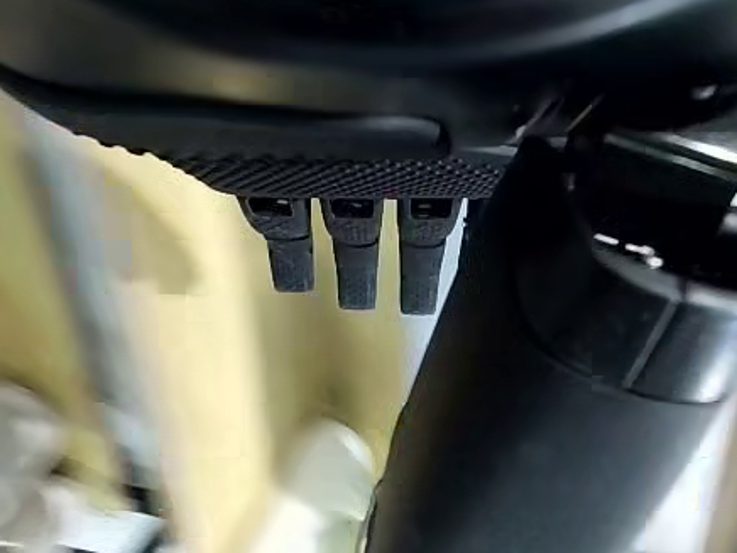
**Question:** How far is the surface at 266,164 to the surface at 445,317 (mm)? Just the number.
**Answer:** 36

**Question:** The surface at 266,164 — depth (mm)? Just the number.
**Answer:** 79

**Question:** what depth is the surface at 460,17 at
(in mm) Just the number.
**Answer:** 46

